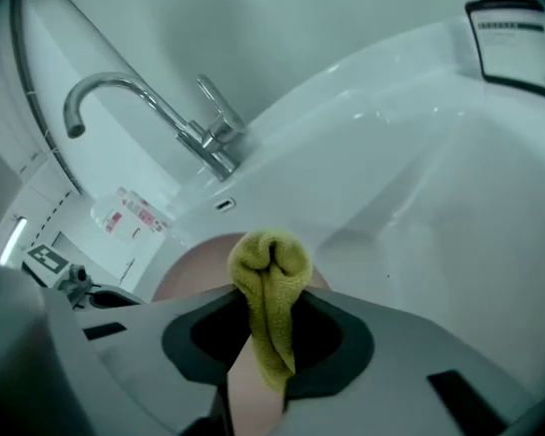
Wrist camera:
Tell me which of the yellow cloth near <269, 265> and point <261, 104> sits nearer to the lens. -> The yellow cloth near <269, 265>.
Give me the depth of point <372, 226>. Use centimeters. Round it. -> 15 cm.
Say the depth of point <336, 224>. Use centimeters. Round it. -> 17 cm.
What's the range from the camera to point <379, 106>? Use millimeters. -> 104 mm.
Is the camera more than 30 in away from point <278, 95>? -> No.
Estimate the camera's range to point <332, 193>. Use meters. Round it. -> 0.15 m.
